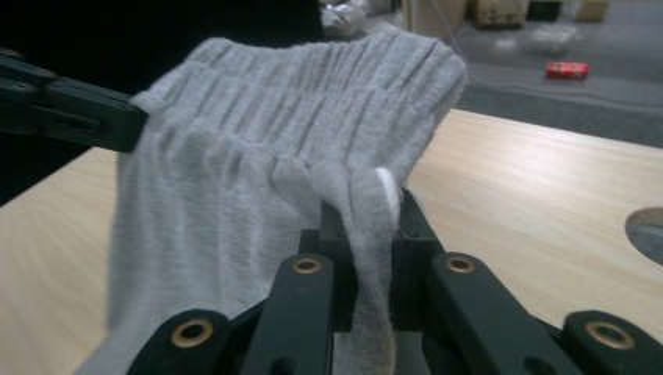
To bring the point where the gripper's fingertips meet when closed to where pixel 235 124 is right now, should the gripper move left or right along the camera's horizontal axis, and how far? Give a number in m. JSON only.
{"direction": "left", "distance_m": 0.056}

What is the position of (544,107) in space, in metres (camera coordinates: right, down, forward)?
(0.782, -0.294, 1.234)

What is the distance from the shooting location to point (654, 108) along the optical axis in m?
1.124

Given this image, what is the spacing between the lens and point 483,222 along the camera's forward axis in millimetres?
243

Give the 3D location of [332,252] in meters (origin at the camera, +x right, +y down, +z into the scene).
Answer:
(0.000, 0.015, 0.079)

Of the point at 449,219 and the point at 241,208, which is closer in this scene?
the point at 241,208

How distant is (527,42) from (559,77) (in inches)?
12.64

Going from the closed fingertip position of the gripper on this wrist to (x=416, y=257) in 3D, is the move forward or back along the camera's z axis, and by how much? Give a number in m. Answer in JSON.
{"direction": "back", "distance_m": 0.036}

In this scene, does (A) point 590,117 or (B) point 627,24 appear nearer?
(A) point 590,117

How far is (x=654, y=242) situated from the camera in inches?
8.46

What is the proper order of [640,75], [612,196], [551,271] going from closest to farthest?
1. [551,271]
2. [612,196]
3. [640,75]

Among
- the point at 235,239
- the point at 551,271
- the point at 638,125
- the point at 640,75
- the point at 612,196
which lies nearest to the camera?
the point at 235,239

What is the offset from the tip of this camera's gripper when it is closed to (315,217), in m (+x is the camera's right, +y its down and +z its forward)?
(-0.015, 0.005, 0.015)

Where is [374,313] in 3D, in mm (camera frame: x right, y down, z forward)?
(10, 30, 82)

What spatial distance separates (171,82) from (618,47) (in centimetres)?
184.9

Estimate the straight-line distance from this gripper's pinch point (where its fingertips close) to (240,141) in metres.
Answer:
0.077

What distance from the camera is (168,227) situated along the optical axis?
0.168m

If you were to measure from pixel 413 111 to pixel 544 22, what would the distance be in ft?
6.572

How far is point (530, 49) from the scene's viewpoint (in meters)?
1.527

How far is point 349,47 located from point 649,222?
232mm

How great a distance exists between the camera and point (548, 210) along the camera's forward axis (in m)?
0.240

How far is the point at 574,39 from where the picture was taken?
1.512 metres

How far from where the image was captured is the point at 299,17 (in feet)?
3.430

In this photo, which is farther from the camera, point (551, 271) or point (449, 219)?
point (449, 219)

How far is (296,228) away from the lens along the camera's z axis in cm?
13.1

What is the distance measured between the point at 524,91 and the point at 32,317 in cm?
153.1

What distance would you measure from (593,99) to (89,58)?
153.0cm
